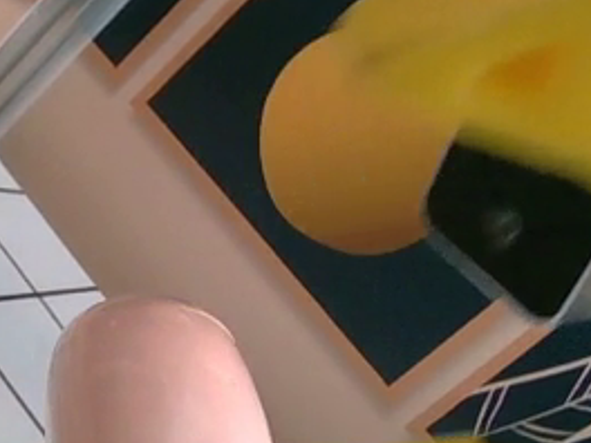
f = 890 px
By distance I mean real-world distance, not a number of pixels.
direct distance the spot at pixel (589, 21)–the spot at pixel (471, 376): 0.637 m
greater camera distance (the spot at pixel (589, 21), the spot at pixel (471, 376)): The spot at pixel (471, 376)
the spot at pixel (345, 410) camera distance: 0.703 m
